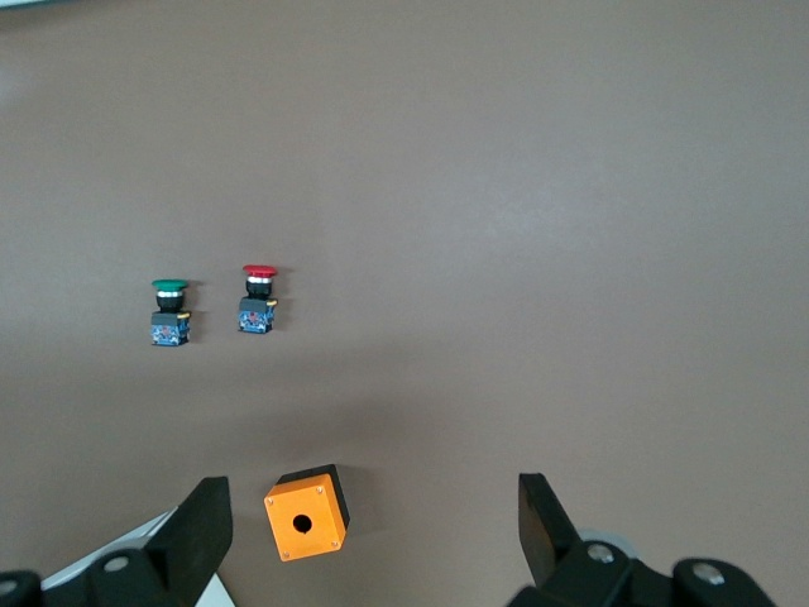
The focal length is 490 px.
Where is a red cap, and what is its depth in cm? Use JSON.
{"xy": [257, 271], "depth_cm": 57.2}
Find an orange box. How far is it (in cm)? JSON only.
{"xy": [305, 505], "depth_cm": 54.7}
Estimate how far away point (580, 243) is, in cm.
56.7
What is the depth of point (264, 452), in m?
0.61
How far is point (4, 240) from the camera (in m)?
0.61
